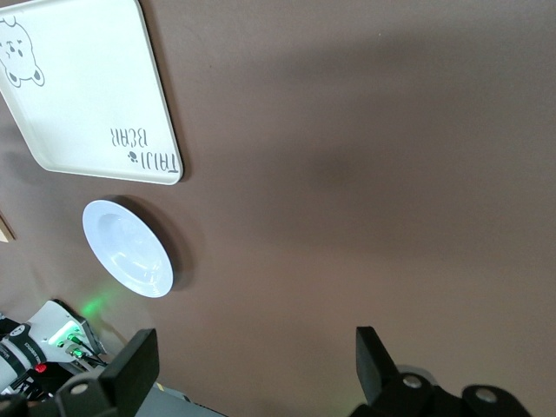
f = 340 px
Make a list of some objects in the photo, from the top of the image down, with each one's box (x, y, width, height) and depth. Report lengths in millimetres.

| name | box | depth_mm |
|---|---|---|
| white rectangular tray | [0, 0, 182, 185] | 508 |
| light wooden block | [0, 216, 14, 26] | 940 |

